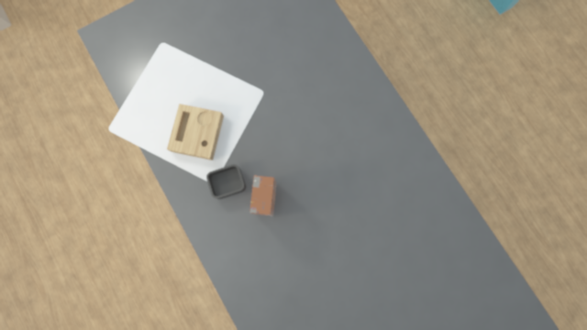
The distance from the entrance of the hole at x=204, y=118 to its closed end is 0.006m.
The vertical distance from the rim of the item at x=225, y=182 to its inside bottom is 0.035m.
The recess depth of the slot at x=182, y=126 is 0.022m.
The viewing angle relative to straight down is 10°.
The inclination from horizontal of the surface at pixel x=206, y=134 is 0°.
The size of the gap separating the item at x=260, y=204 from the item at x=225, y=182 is 0.035m.
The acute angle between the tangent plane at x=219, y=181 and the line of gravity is 90°.
